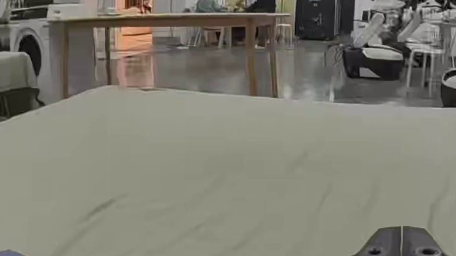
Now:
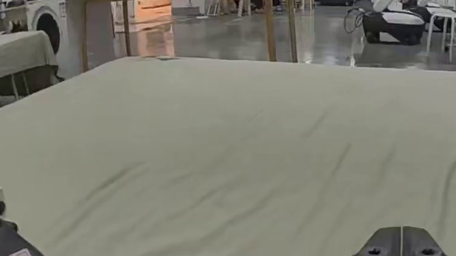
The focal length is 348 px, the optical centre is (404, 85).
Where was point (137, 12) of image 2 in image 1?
[118, 40]
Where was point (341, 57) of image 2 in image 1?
[320, 91]
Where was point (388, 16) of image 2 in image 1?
[368, 51]
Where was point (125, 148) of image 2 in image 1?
[108, 178]
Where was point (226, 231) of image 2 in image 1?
out of view
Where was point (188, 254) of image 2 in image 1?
out of view
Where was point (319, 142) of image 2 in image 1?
[302, 178]
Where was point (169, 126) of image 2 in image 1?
[152, 158]
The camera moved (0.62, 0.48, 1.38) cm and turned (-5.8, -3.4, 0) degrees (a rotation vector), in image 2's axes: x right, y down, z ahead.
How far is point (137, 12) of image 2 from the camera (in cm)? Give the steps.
Match in image 1: (118, 40)
Lens distortion: too large to triangulate
Depth by eye ≈ 563.0 cm
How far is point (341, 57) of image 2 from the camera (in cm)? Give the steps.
Match in image 1: (320, 91)
Lens distortion: small
Corrected for the turn = (320, 91) rotated by (5.8, 3.4, 0) degrees = (341, 56)
Shift in y = 56 − 57 = -1 px, too small to triangulate
Depth by eye ≈ 344.0 cm
